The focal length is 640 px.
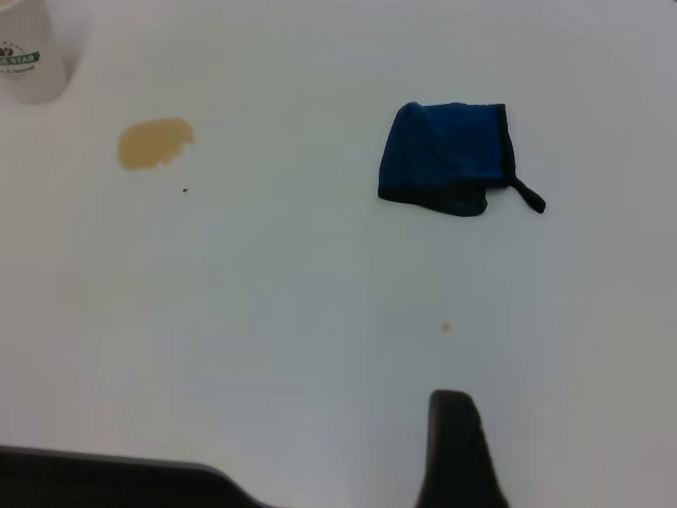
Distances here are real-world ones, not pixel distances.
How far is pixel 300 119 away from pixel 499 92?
0.206 meters

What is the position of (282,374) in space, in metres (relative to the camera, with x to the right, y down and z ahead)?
(-0.038, 0.088, 0.493)

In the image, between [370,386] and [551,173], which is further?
[551,173]

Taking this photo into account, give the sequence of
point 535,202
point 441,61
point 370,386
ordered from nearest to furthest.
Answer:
point 370,386
point 535,202
point 441,61

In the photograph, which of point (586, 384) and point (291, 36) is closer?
point (586, 384)

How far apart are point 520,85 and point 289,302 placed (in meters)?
0.344

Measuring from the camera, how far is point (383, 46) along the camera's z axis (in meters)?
0.700

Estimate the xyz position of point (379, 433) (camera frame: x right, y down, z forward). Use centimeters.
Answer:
(3.4, 12.6, 46.9)

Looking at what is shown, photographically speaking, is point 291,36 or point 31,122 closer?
point 31,122

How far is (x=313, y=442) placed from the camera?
0.465 m

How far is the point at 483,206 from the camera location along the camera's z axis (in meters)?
0.578

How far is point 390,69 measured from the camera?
0.681 m

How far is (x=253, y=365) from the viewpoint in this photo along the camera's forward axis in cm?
49.7

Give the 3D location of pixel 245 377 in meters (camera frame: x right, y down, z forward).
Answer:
(-0.066, 0.090, 0.492)

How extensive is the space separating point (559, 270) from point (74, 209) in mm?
426

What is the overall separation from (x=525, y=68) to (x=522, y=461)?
41.6 cm

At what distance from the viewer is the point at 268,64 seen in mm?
685

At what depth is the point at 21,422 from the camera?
0.474 meters

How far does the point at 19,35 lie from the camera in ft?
1.903

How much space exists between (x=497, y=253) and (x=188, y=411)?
0.285 m

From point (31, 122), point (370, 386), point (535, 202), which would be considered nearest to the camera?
point (370, 386)

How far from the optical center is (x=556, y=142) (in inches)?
24.55

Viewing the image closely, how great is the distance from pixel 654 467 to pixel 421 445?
0.163 meters
